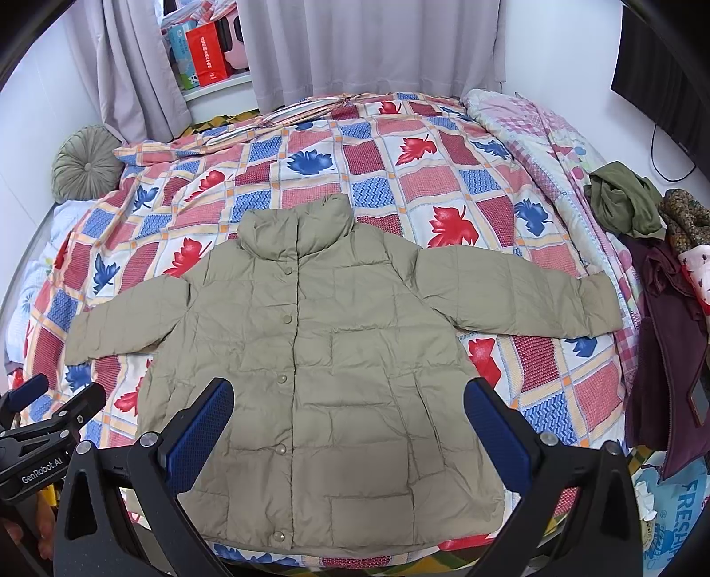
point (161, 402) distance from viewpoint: 35.7 cm
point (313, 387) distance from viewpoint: 37.2 cm
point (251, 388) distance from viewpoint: 36.9 cm
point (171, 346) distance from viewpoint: 41.6 cm
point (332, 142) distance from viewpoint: 67.9 cm
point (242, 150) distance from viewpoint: 70.6 cm
